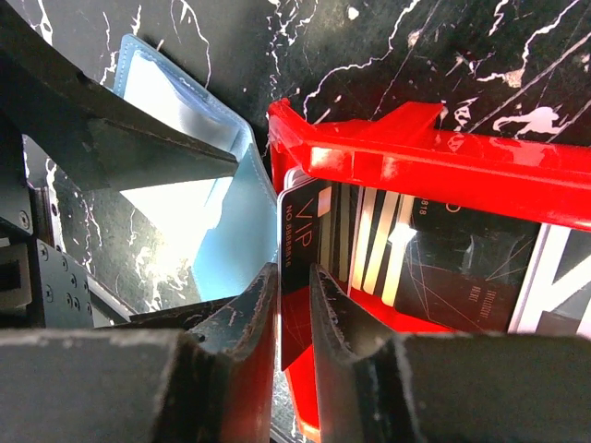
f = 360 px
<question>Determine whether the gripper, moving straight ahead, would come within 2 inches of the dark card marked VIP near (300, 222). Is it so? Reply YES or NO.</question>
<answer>YES</answer>
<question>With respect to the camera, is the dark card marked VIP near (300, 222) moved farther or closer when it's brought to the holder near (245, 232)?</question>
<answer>farther</answer>
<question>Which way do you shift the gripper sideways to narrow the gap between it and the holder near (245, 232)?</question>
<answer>left</answer>
